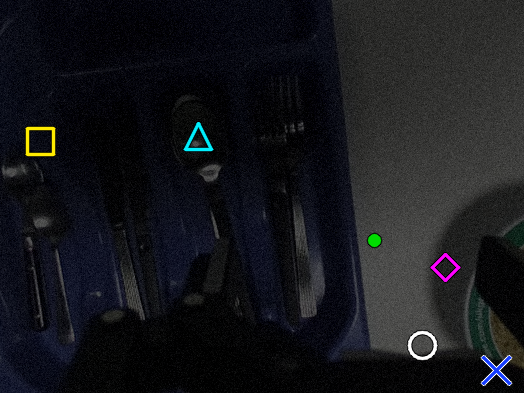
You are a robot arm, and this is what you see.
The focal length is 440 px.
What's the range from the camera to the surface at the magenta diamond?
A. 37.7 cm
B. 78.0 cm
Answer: A
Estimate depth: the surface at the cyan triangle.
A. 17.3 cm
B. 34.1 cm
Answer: B
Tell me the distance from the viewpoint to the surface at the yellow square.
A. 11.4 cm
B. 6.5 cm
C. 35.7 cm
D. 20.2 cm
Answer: C
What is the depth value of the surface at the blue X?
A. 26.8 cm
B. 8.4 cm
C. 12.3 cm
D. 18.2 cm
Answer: B
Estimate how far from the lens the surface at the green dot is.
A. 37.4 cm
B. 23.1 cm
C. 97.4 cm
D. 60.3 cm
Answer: A
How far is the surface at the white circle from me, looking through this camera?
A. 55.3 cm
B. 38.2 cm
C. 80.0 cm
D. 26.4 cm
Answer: B
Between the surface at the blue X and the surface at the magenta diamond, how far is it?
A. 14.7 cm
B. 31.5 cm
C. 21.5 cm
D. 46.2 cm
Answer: B
